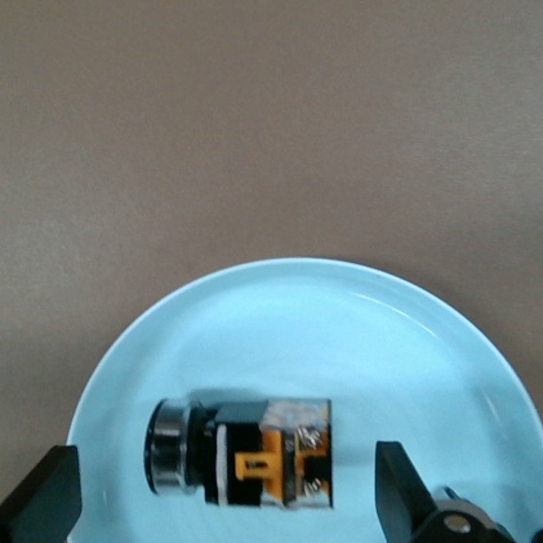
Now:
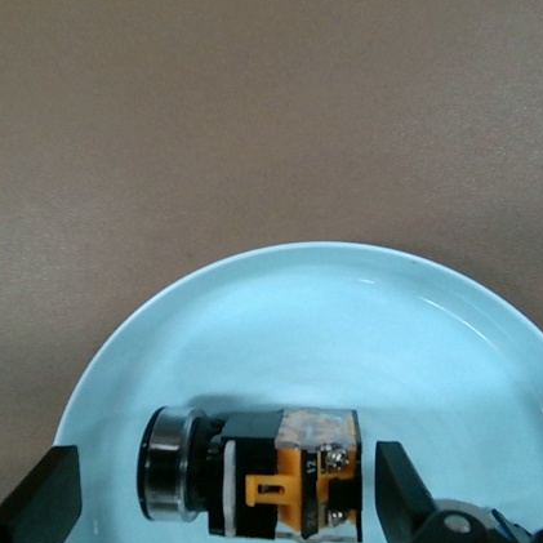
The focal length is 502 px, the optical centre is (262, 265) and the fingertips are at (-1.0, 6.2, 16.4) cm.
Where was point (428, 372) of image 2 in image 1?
[393, 368]
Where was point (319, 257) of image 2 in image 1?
[300, 270]
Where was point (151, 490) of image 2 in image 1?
[156, 468]
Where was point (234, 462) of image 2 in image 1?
[225, 443]
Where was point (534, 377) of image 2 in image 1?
[482, 376]
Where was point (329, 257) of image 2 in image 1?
[309, 270]
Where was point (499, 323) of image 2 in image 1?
[454, 329]
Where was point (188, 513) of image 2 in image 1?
[188, 488]
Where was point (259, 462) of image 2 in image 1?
[246, 442]
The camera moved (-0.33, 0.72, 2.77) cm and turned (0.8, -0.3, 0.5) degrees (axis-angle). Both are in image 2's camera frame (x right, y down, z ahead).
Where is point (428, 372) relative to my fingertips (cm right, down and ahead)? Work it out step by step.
In image 1: (393, 368)
Lens distortion: small
With the camera's turn undone = (393, 368) rotated by (-0.8, 0.3, -0.5) degrees = (397, 374)
Disparity in x = 397 - 428 = -31 px
Pixels from centre = 397 - 262 = 135 px
Depth = (focal length × move right - pixels from centre × move ahead) / disparity = (502 × (-0.33) - 135 × 2.77) / (-31) = (-165.66 - 373.95) / (-31) = -539.61 / (-31) = 17.4 cm
Right of the camera = (x - centre x) × depth / focal length = (428 - 262) × 17.4 / 502 = 5.8 cm
Down from the camera = (y - centre y) × depth / focal length = (372 - 265) × 17.4 / 502 = 3.7 cm
From the fingertips = (right, down, depth) - fingertips = (5.8, 3.7, 17.4) - (-1.0, 6.2, 16.4) = (6.8, -2.5, 1.0) cm
Would the fingertips close on that exact spot? no
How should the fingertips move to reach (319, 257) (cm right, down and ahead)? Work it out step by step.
In image 1: (300, 270)
Lens distortion: small
With the camera's turn undone = (300, 270) rotated by (-0.8, 0.3, -0.5) degrees = (303, 277)
Disparity in y = 277 - 257 = 20 px
Pixels from centre = 277 - 265 = 12 px
Depth = (focal length × move down - pixels from centre × move ahead) / disparity = (502 × 0.72 - 12 × 2.77) / 20 = (361.44 - 33.24) / 20 = 328.2 / 20 = 16.4 cm
Right of the camera = (x - centre x) × depth / focal length = (319 - 262) × 16.4 / 502 = 1.9 cm
Down from the camera = (y - centre y) × depth / focal length = (257 - 265) × 16.4 / 502 = -0.3 cm
From the fingertips = (right, down, depth) - fingertips = (1.9, -0.3, 16.4) - (-1.0, 6.2, 16.4) = (2.9, -6.5, 0.0) cm
Would the fingertips close on that exact spot? no
